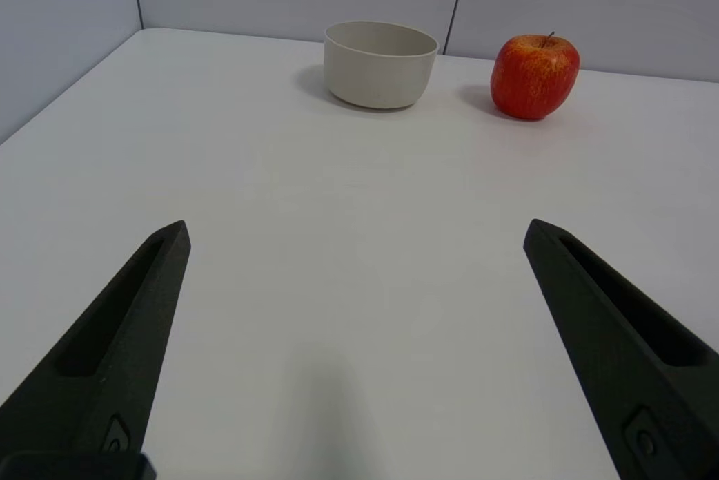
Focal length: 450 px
Width across the apple, please. Use centimetres. Leave out the unit. -> 7.6
Camera-to-apple range, in centimetres? Leave out the unit. -> 41.1
